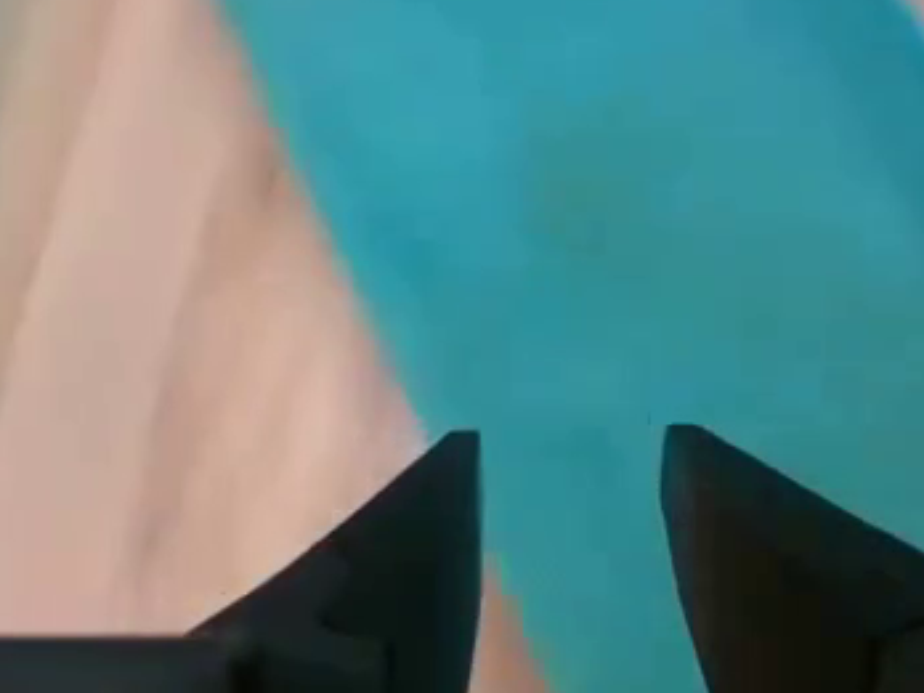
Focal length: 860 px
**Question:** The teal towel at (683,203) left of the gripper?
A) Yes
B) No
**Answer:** B

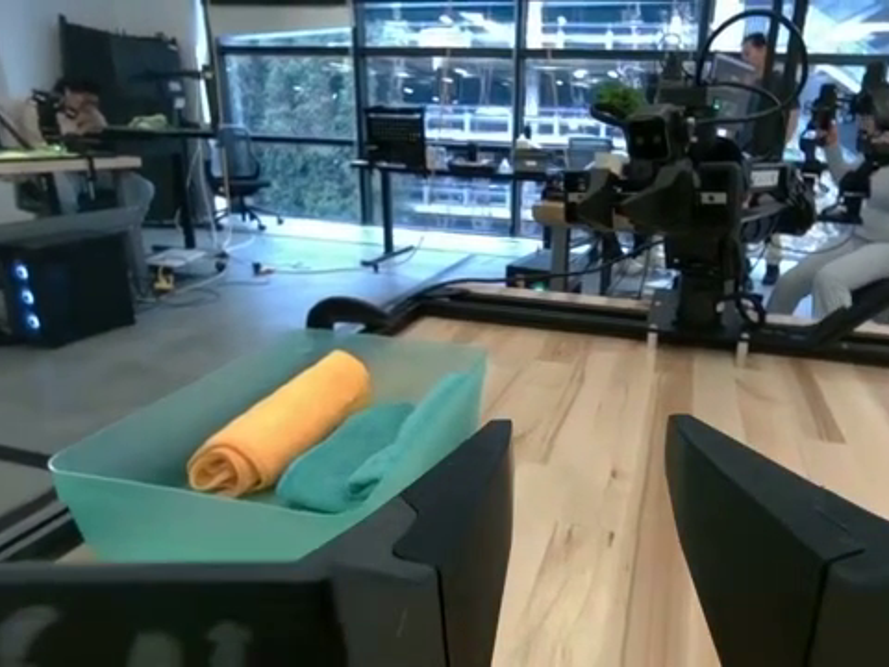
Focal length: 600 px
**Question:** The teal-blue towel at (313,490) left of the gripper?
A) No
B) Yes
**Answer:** B

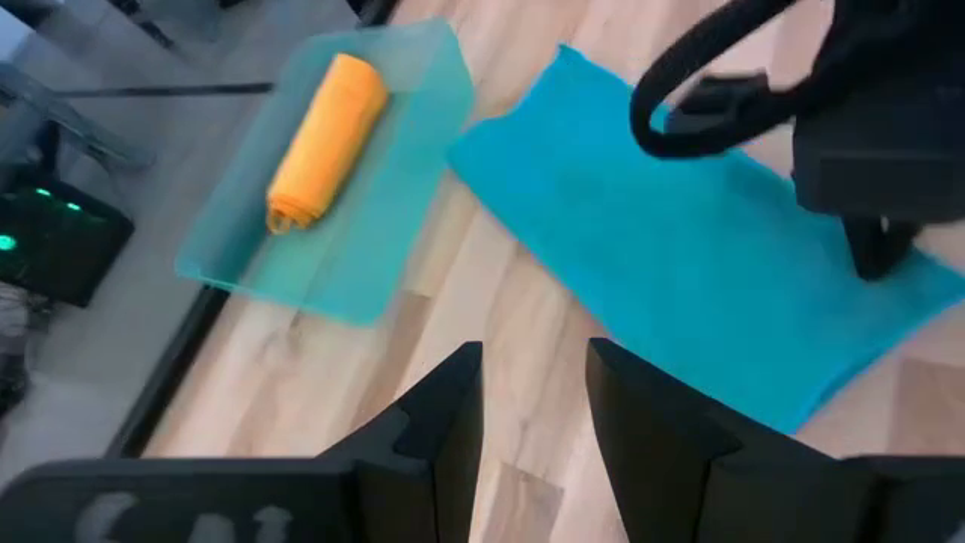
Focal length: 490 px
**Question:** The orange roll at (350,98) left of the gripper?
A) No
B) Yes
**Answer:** B

